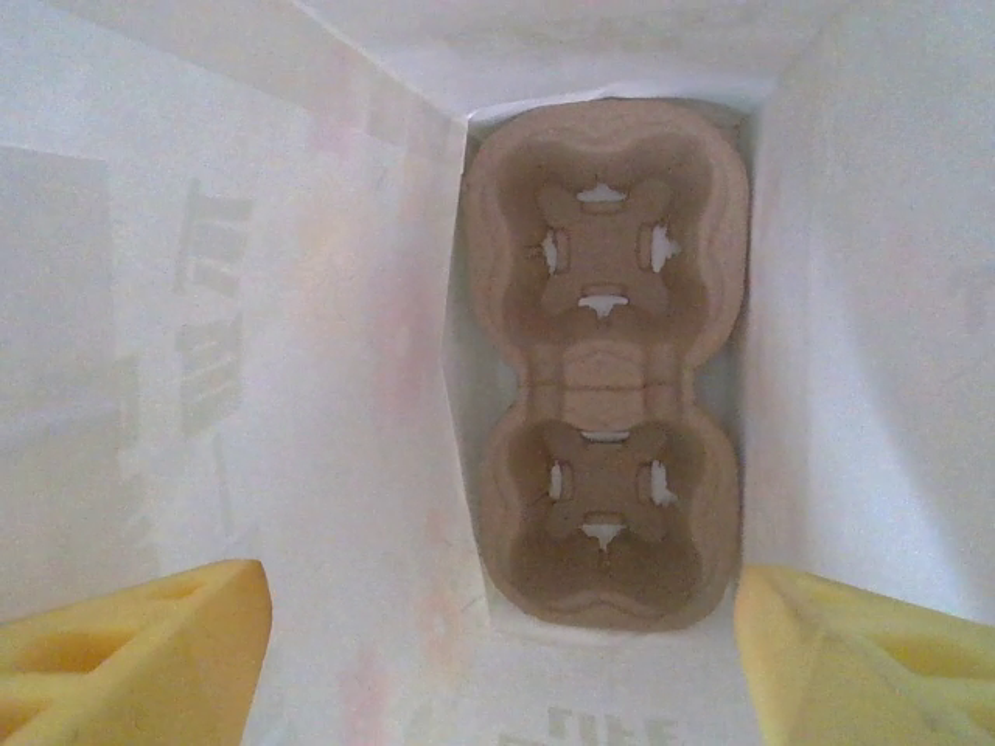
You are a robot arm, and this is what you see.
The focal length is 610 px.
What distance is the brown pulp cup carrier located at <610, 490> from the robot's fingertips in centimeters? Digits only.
20.0
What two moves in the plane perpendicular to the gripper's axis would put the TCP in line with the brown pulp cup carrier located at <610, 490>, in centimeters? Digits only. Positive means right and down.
(5.1, 10.5)
